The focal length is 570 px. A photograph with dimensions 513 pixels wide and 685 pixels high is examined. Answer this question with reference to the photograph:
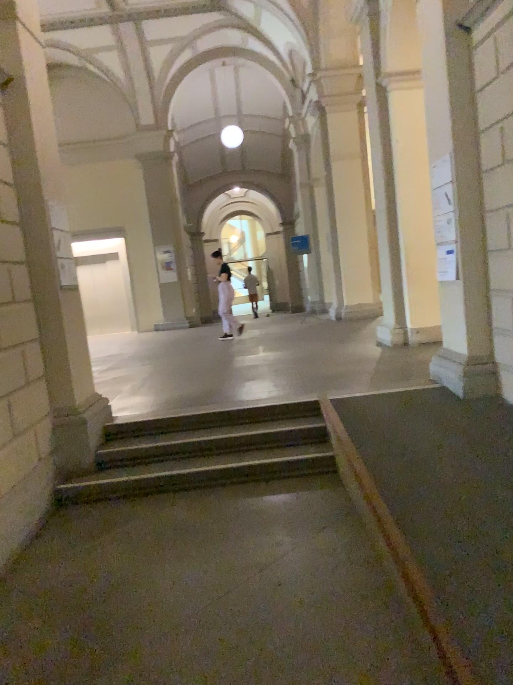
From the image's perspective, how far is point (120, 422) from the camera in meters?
4.82

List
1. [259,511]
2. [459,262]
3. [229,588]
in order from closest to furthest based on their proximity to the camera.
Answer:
[229,588], [259,511], [459,262]

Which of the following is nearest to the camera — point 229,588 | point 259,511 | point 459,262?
point 229,588

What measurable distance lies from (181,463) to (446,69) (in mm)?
3518

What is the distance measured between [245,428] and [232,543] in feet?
5.00

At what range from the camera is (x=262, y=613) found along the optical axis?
2508mm

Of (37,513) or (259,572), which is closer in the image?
(259,572)

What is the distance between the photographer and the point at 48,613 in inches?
106

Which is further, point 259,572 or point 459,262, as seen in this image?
point 459,262

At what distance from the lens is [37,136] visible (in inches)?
169

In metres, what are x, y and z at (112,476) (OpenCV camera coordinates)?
(-1.09, 1.01, 4.25)

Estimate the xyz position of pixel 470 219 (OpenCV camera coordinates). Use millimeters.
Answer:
(1594, -906, 4250)

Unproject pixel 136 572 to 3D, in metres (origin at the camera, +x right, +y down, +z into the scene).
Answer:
(-0.64, 1.22, 2.98)

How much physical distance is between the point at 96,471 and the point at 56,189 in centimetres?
222

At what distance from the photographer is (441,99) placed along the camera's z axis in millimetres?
4293

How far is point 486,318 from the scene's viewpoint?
4180 millimetres

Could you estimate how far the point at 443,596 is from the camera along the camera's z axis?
2186mm

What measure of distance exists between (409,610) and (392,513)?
0.57 m

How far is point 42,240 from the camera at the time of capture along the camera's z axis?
164 inches

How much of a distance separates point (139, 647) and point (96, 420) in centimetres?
251

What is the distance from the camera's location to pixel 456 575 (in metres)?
2.31

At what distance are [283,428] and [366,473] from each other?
4.60 feet

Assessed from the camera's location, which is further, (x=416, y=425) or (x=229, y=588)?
(x=416, y=425)
